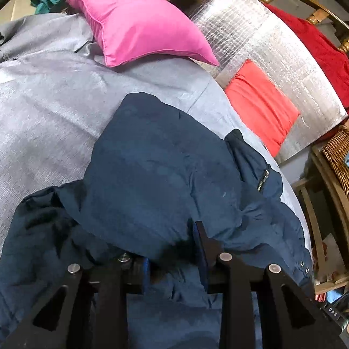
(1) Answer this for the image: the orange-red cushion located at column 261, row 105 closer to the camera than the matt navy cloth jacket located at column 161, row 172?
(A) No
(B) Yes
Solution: A
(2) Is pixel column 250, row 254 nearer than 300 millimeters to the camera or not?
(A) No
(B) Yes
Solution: B
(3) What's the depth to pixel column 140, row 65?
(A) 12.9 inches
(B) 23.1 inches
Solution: A
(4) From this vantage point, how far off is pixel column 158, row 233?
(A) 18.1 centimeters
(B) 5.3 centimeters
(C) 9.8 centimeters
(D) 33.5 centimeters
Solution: C
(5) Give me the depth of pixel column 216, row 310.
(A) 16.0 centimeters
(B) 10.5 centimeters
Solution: B
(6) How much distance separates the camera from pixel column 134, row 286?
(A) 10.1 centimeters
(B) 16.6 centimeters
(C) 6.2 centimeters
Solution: C
